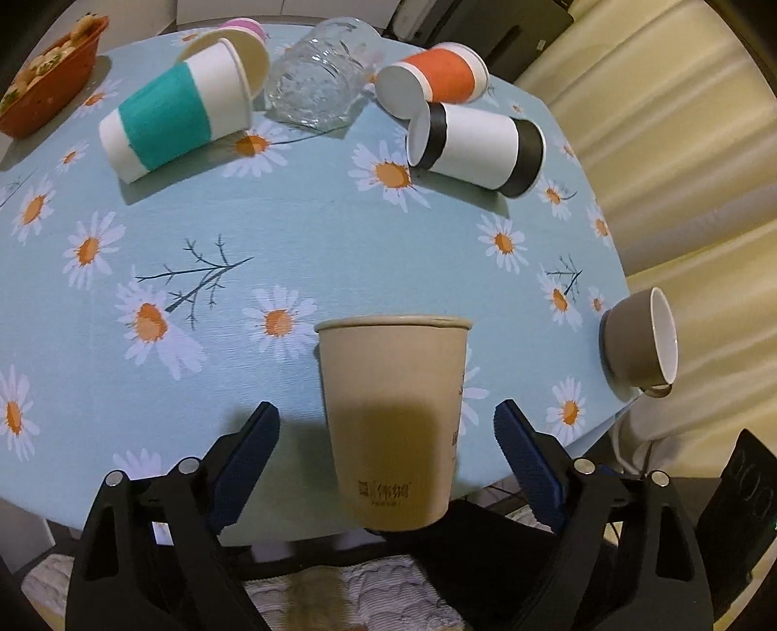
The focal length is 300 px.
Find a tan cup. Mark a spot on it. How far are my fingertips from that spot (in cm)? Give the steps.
Where the fingertips would meet: pixel (389, 403), depth ≈ 13.1 cm
Tan cup: pixel (393, 417), depth ≈ 10.4 cm
Forward = object depth − fingertip depth = 10.4 − 13.1 = -2.7 cm
Right of the fingertips ≈ 0.2 cm
Down from the fingertips ≈ -0.2 cm
Straight-line distance = √(forward² + right² + down²) = √((-2.7)² + 0.2² + (-0.2)²) = 2.7 cm
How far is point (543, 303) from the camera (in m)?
0.23
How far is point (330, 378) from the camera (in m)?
0.11
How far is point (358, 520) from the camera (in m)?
0.11
